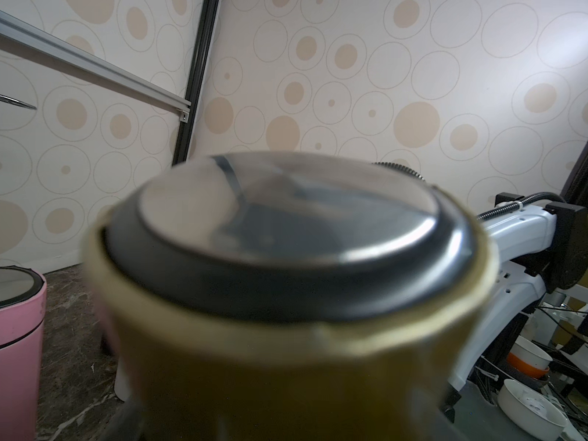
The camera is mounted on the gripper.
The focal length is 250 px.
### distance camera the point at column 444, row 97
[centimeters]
61.7 centimeters

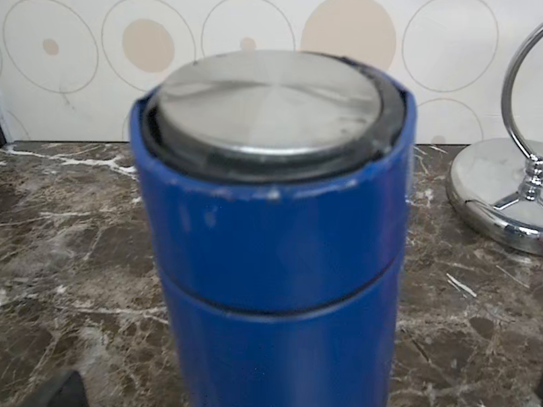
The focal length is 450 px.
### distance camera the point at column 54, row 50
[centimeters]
51.4 centimeters

